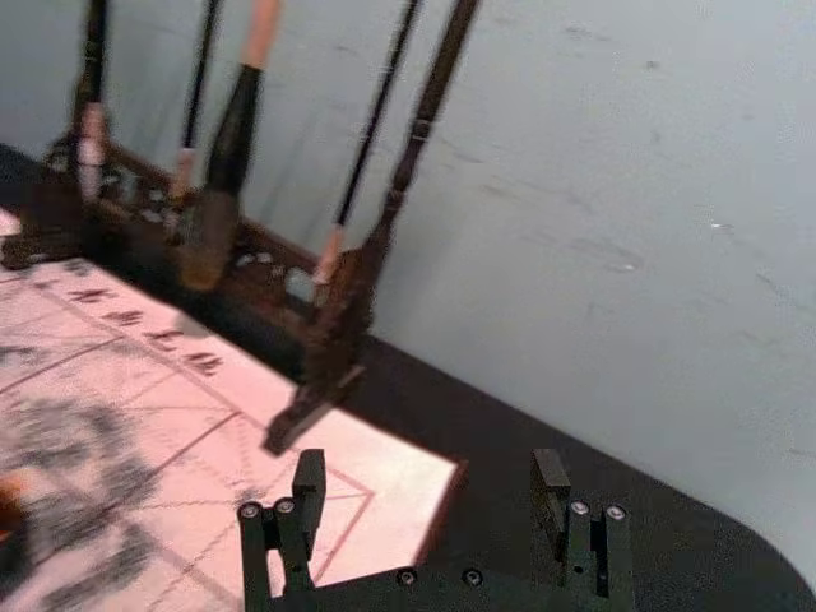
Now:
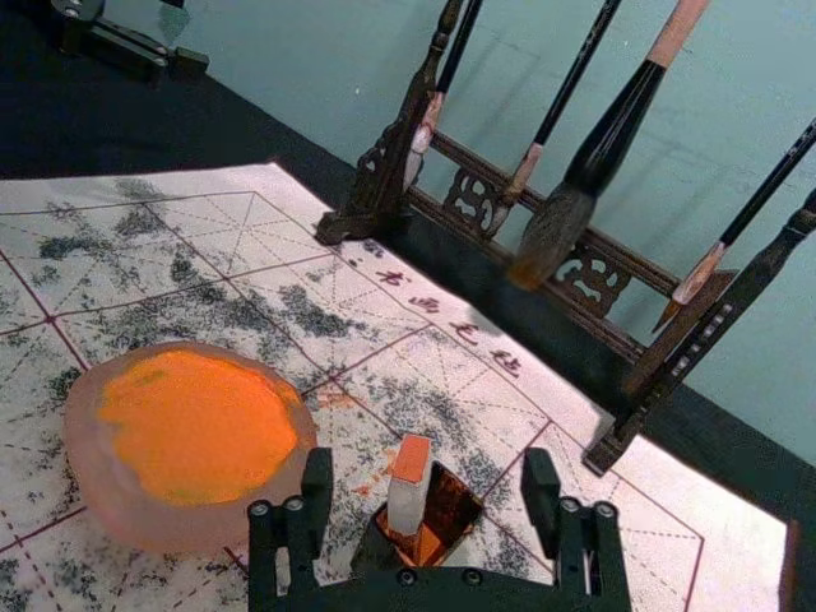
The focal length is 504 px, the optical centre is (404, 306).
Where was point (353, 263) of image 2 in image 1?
[41, 286]
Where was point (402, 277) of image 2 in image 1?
[105, 293]
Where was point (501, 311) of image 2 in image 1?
[219, 314]
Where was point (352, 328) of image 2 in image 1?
[14, 354]
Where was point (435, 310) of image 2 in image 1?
[134, 322]
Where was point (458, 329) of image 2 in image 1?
[155, 338]
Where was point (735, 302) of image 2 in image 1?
[364, 276]
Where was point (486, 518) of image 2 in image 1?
[111, 522]
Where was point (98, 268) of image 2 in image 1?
out of view
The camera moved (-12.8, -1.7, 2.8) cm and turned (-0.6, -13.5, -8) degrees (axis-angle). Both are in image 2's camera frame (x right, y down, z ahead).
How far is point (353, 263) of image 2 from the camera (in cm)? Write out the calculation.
In image 1: (41, 286)
Lens distortion: small
Corrected for the turn = (41, 286) rotated by (0.6, 13.5, 8) degrees = (203, 247)
Disparity in x = 203 - 353 = -150 px
Pixels from centre = 203 - 404 = -201 px
Depth = (focal length * move right - pixels from centre * move ahead) / disparity = (504 * (-12.8) - (-201) * 2.8) / (-150) = (-6451.2 - (-562.8)) / (-150) = -5888.4 / (-150) = 39.3 cm
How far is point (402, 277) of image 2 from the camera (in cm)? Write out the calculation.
In image 1: (105, 293)
Lens distortion: small
Corrected for the turn = (105, 293) rotated by (0.6, 13.5, 8) degrees = (252, 260)
Disparity in x = 252 - 402 = -150 px
Pixels from centre = 252 - 404 = -152 px
Depth = (focal length * move right - pixels from centre * move ahead) / disparity = (504 * (-12.8) - (-152) * 2.8) / (-150) = (-6451.2 - (-425.6)) / (-150) = -6025.6 / (-150) = 40.2 cm
